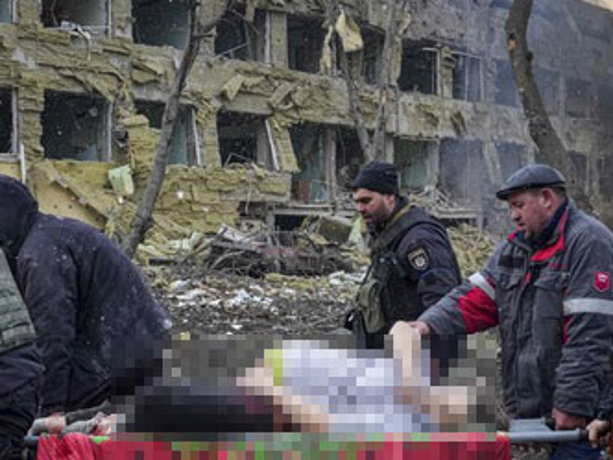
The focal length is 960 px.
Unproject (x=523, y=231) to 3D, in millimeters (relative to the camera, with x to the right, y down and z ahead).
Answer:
(844, 11, 3832)

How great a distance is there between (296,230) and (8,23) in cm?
813

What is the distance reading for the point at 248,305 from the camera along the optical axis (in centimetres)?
1325

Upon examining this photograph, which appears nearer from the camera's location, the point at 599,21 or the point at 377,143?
the point at 377,143

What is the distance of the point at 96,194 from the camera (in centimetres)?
2009

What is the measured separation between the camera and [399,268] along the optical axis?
4.33 meters

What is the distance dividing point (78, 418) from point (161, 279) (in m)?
11.8

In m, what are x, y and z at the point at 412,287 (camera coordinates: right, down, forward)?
(0.47, 0.26, 4.34)

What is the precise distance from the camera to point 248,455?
2.96m

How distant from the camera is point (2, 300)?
317 centimetres

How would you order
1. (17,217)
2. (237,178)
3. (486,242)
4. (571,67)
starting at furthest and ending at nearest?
1. (571,67)
2. (486,242)
3. (237,178)
4. (17,217)

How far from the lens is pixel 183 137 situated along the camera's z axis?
22566 millimetres

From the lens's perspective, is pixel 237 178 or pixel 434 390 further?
pixel 237 178

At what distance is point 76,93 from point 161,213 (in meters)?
3.12

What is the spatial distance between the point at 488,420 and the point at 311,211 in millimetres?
20583

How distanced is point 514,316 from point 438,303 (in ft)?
0.98

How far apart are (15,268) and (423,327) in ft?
5.41

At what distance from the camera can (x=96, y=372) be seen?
401cm

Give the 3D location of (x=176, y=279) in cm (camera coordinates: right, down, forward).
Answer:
(-213, 82, 1567)

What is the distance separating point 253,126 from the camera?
25.2 meters

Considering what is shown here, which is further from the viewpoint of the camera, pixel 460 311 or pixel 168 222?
pixel 168 222

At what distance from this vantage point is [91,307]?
3.98 meters

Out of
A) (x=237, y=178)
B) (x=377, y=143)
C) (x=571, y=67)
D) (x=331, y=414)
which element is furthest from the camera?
(x=571, y=67)
